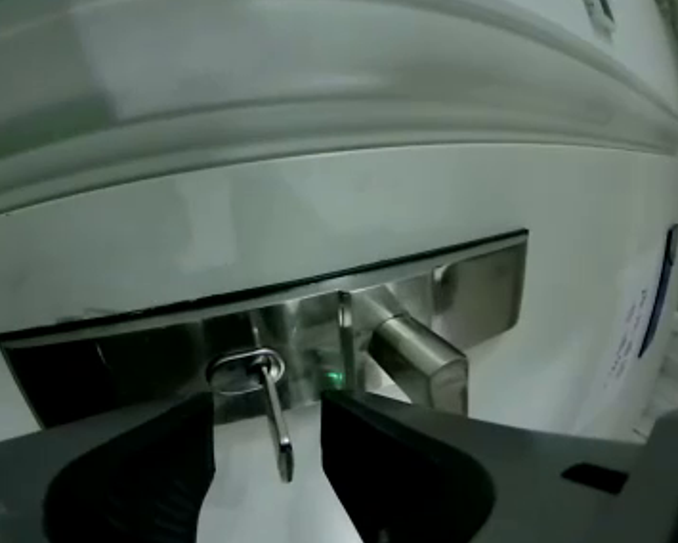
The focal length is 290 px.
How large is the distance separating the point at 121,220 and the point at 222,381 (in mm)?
84

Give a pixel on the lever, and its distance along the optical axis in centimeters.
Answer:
(421, 356), 12.3 centimeters

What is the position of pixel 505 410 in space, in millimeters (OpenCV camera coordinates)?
(164, 132, 263)

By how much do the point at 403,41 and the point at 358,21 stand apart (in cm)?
2.9

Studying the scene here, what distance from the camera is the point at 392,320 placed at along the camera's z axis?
141 mm

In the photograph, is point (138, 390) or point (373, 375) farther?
point (373, 375)

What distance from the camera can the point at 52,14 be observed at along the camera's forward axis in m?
0.059

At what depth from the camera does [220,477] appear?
154 millimetres

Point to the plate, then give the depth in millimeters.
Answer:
(127, 348), 99 millimeters

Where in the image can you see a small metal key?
[275, 433]

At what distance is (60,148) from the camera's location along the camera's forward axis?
7.8 cm

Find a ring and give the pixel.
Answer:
(243, 371)

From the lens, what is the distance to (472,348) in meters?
0.208

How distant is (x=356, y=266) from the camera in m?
0.142

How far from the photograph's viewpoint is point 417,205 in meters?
0.151

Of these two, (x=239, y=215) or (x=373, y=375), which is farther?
(x=373, y=375)

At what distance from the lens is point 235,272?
0.118 m

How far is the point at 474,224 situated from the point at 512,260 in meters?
0.041

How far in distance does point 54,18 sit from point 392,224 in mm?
196

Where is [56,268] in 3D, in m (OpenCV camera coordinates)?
(-0.119, 0.001, 0.086)
